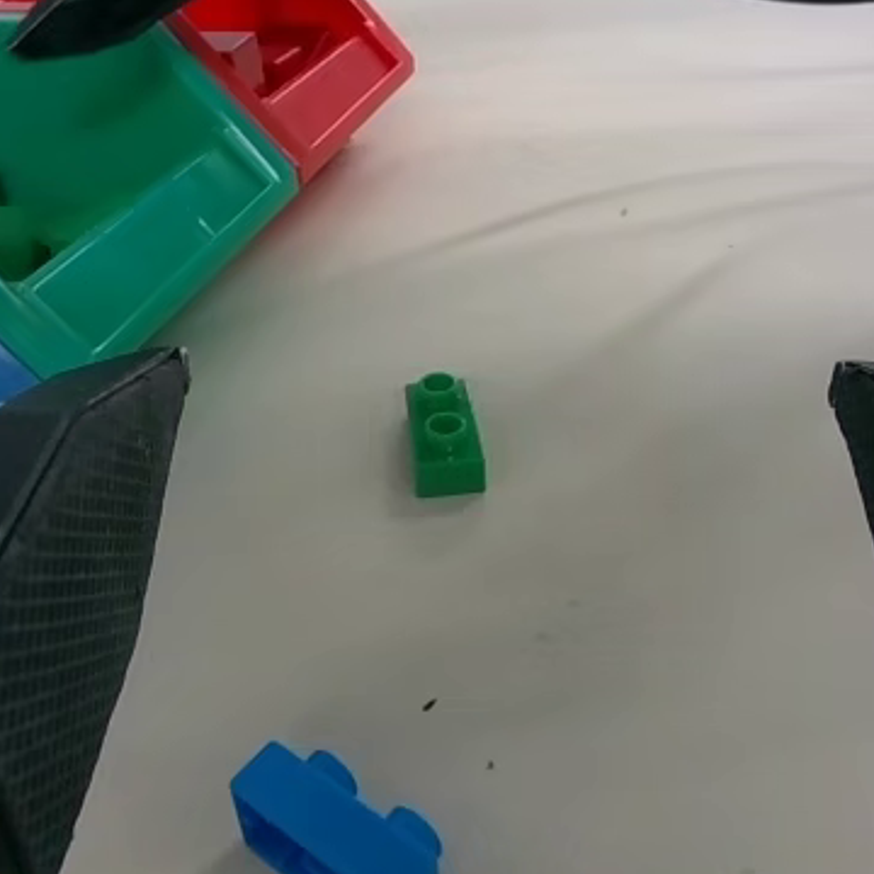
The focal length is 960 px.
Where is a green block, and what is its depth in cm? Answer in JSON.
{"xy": [440, 421], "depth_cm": 21.1}
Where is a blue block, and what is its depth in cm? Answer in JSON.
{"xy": [307, 821], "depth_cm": 13.1}
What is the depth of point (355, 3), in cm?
35.5
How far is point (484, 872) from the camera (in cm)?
13.7
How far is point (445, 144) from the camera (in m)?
0.37
